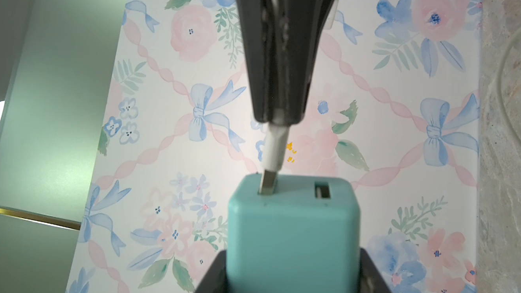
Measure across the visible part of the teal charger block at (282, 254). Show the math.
True span ≈ 4.1 cm
Edges: (226, 254), (359, 255)
Apparent span = √((359 - 226)² + (255 - 254)²) = 133 px
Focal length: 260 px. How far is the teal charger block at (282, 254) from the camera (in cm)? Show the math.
Distance from the camera = focal length × true span / apparent span = 260 × 4.1 / 133 = 8.0 cm
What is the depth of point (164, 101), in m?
0.697
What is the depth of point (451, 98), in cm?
59.5
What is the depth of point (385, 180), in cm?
59.5
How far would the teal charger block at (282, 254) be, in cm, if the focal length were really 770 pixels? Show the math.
Distance from the camera = focal length × true span / apparent span = 770 × 4.1 / 133 = 23.7 cm
